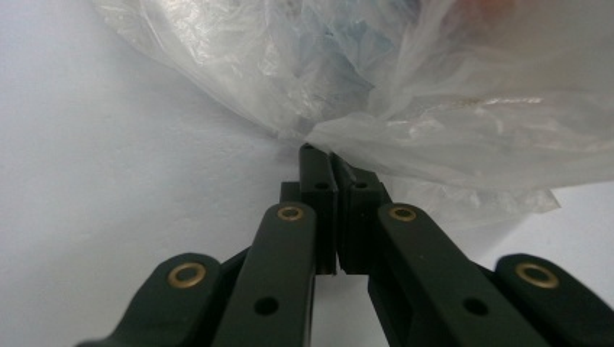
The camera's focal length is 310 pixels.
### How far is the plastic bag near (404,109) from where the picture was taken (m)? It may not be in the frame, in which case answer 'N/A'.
Around 0.11 m.

